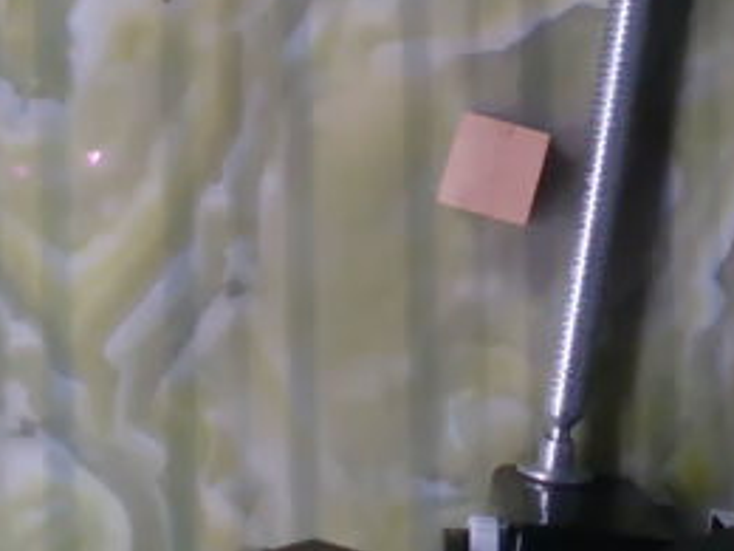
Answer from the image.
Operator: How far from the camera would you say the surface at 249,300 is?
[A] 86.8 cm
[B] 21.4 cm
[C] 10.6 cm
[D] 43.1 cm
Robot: D
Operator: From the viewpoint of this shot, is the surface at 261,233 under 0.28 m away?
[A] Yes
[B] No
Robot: B
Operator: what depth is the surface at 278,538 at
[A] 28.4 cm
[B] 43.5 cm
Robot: B
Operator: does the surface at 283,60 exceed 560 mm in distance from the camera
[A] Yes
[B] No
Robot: B
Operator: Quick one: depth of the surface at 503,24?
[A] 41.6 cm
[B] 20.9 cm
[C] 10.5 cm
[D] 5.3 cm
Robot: A
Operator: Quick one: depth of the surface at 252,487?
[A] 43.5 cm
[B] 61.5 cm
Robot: A
